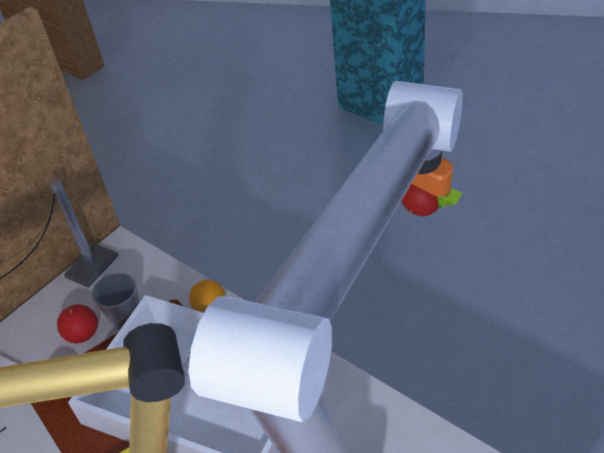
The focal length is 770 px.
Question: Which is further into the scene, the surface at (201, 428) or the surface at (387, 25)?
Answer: The surface at (387, 25).

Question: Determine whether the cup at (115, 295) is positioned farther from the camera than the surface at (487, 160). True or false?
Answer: False.

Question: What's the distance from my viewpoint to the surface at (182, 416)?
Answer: 4.7 ft.

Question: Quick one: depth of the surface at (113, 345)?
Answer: 4.8 ft.

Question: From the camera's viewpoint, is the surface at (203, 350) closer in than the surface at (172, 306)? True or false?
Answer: True.

